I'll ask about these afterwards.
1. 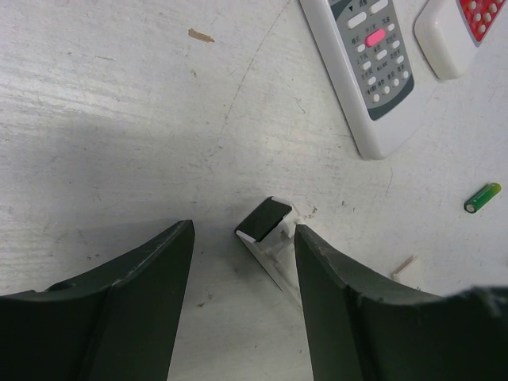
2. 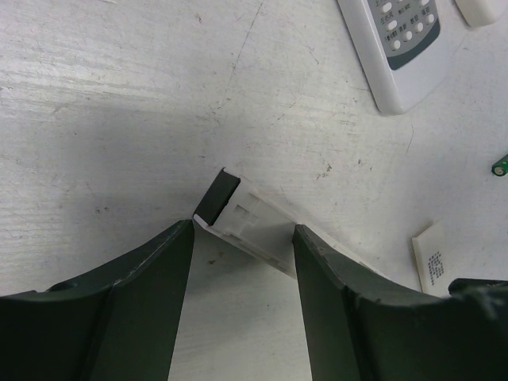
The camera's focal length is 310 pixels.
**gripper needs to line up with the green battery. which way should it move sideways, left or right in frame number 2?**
right

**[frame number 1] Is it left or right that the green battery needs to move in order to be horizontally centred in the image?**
left

